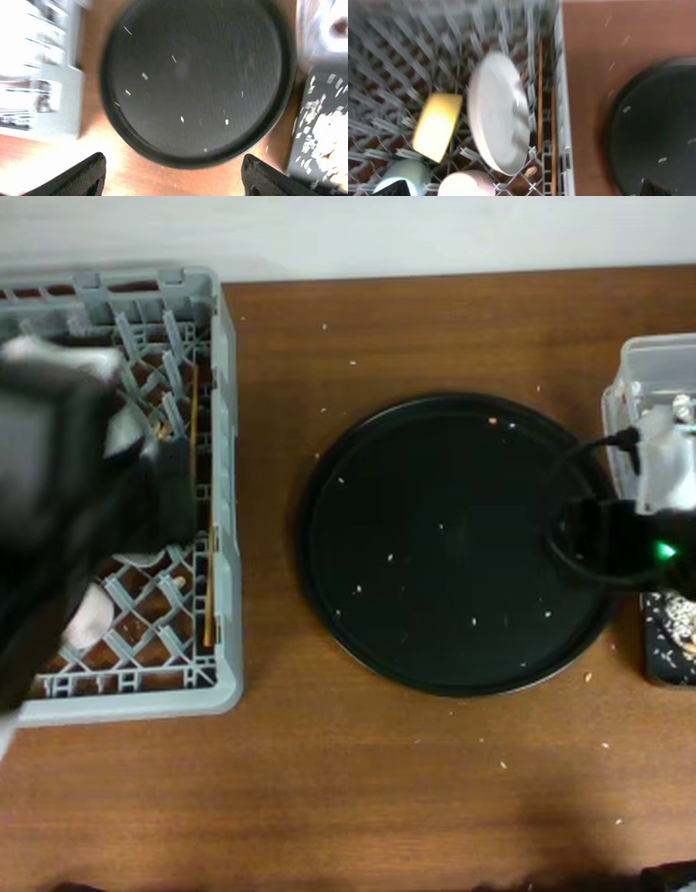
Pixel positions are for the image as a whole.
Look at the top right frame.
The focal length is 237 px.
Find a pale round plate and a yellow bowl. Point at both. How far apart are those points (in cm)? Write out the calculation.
Pale round plate: at (501, 115), depth: about 38.6 cm
Yellow bowl: at (437, 125), depth: about 37.0 cm
Gap across the image: about 10.1 cm
Depth gap = 38.6 - 37.0 = 1.6 cm
Straight-line distance = sqrt(gap across the image^2 + depth gap^2) = sqrt(10.1^2 + 1.6^2) = 10.2 cm
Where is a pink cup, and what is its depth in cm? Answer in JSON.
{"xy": [467, 194], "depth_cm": 33.1}
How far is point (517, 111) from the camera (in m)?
0.431
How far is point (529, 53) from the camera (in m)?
0.493
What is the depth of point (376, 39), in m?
0.506
